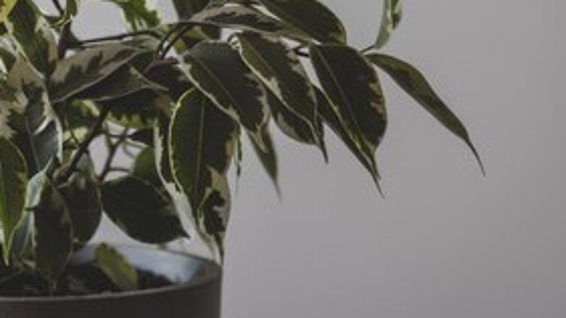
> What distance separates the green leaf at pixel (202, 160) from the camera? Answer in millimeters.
970 millimeters
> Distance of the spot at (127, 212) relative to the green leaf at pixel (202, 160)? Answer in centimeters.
13.4 centimeters
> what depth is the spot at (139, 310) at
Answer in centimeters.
100.2 centimeters
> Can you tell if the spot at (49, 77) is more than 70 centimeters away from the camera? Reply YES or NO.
YES
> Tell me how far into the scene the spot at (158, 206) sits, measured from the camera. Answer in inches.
43.3 inches
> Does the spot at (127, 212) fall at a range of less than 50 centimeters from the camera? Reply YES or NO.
NO
